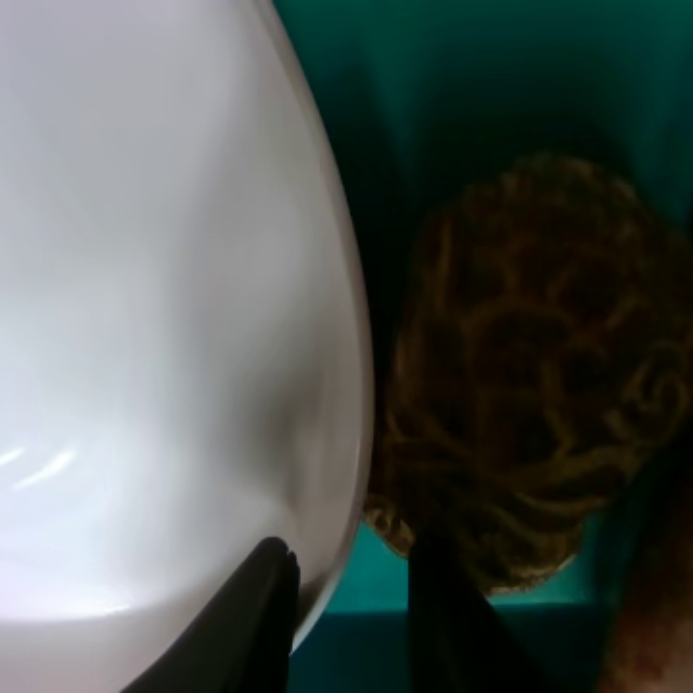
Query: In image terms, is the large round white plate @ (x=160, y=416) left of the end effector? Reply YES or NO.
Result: YES
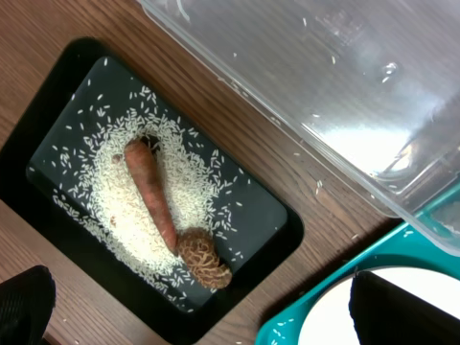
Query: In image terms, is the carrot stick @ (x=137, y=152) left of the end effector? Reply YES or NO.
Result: YES
